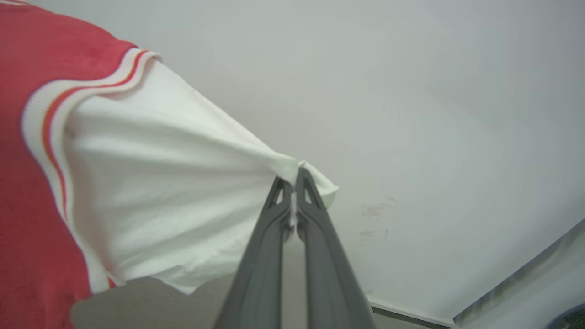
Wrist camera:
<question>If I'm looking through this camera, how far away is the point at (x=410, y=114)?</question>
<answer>It's about 50.0 cm away.</answer>
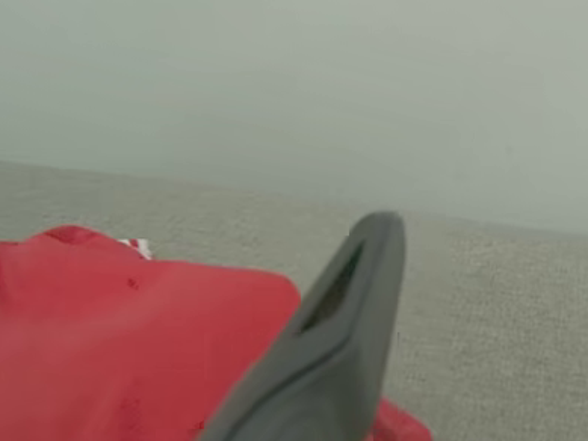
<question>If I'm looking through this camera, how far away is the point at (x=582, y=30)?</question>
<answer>It's about 50.0 cm away.</answer>
